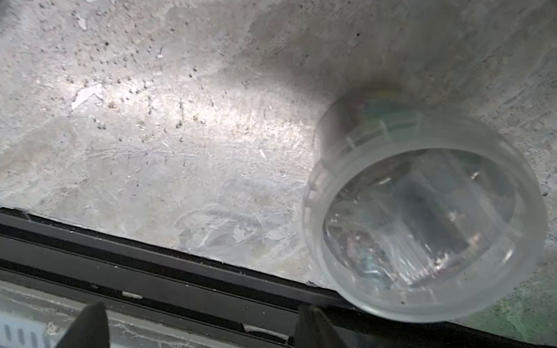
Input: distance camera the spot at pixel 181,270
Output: 216 millimetres
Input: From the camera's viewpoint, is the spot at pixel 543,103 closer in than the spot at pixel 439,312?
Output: No
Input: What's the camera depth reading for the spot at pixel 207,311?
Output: 226 millimetres
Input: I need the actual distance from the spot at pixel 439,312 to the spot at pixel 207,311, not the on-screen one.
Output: 137 millimetres
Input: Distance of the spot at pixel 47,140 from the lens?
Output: 171 millimetres
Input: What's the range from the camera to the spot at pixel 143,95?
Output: 162 millimetres
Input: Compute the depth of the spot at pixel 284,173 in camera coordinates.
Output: 184 millimetres
